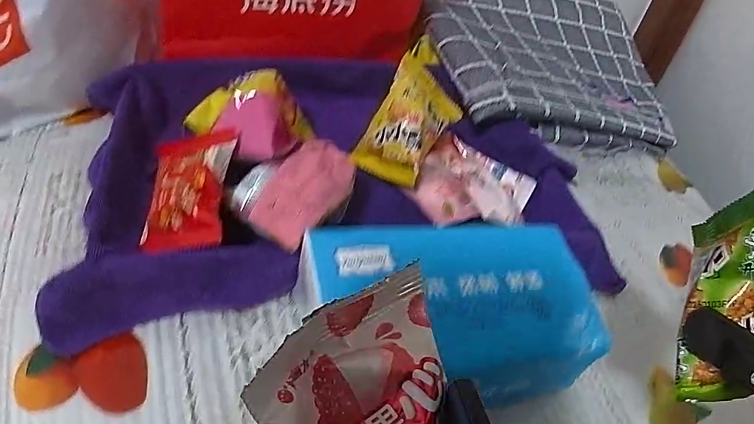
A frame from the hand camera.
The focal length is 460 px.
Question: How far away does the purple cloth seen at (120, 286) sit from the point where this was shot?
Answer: about 20.4 cm

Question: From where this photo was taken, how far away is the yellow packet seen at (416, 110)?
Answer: about 29.3 cm

